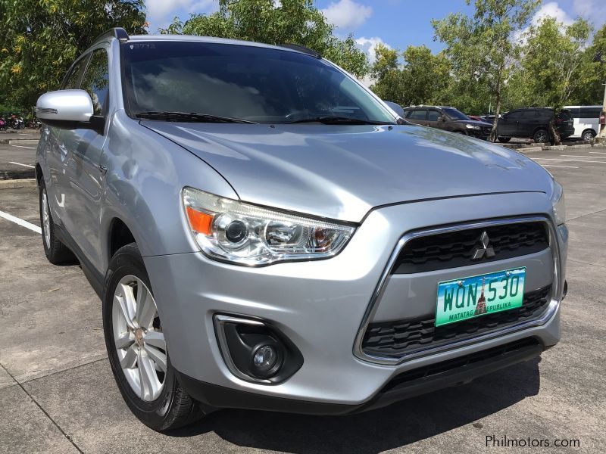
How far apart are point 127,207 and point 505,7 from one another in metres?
22.9

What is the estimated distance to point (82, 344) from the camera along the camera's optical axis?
3191 millimetres

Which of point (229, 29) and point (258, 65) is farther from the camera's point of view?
point (229, 29)

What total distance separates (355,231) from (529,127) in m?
25.5

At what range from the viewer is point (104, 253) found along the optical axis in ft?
8.66

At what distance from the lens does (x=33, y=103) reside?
1034 cm

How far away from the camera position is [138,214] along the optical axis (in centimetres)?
213

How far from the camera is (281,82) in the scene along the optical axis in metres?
3.22

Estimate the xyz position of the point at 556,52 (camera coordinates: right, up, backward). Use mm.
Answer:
(10253, 7065, -23344)

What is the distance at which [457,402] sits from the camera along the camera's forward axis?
2623 millimetres

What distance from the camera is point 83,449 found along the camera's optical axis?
221 centimetres

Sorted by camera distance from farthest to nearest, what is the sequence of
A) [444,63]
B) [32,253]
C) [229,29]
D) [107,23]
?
[444,63] > [229,29] > [107,23] > [32,253]

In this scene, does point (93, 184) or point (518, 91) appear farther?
point (518, 91)

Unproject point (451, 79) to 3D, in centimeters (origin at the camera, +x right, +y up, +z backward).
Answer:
(630, 627, -2455)

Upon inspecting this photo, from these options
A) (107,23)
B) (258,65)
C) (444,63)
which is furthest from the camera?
(444,63)

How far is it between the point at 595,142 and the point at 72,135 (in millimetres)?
26098

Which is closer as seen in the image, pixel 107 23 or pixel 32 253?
pixel 32 253

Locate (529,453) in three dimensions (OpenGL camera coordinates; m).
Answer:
(0.88, -0.88, -2.24)

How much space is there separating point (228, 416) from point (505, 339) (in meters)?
1.18

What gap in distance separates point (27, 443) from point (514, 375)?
2.24 m

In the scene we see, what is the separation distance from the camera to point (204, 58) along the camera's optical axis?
3.16 m

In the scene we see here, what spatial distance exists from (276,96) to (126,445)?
1855 millimetres

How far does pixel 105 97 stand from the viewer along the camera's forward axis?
3025mm
